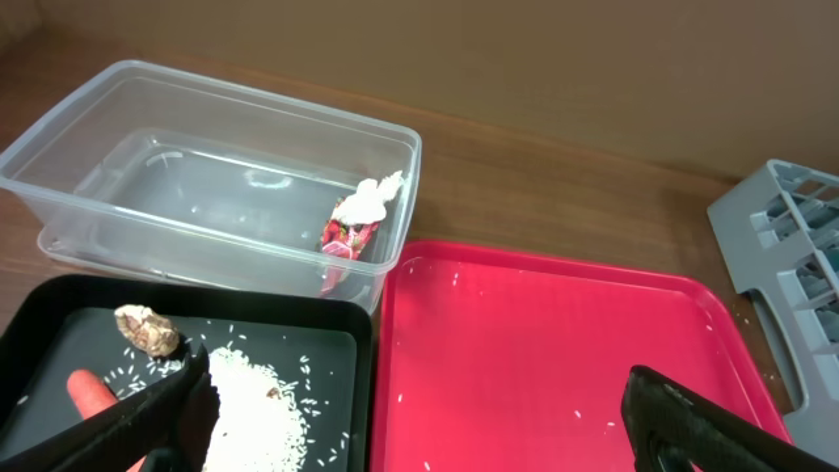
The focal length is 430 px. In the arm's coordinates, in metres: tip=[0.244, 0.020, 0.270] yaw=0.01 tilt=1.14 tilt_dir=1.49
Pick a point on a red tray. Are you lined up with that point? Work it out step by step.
Red tray: pixel (519, 332)
Spot straight below the gripper: below the picture
Error right in the picture ~ 0.160 m
Error up in the picture ~ 0.164 m
Picture right, in the arm's axes = (cos(yaw), sin(yaw)) = (cos(0.01), sin(0.01)) = (1.000, 0.010)
Picture up, in the arm's axes = (-sin(yaw), cos(yaw)) = (-0.010, 1.000)
Move = error right * picture right + error up * picture up = 0.160 * (1.000, 0.010) + 0.164 * (-0.010, 1.000) = (0.158, 0.166) m
New position = tip + move = (0.244, 0.020) + (0.158, 0.166) = (0.402, 0.186) m
Distance to move = sqrt(0.158**2 + 0.166**2) = 0.229 m
Lined up (within 0.02 m)? 0.229 >= 0.02, so no
